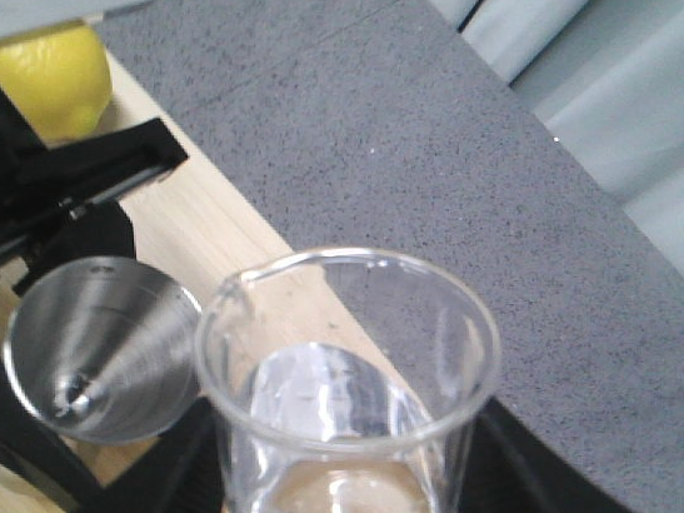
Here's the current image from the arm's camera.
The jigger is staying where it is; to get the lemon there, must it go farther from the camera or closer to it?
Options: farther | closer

closer

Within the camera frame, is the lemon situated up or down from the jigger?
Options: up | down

up

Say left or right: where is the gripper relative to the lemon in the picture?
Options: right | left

right

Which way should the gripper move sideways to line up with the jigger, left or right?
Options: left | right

left

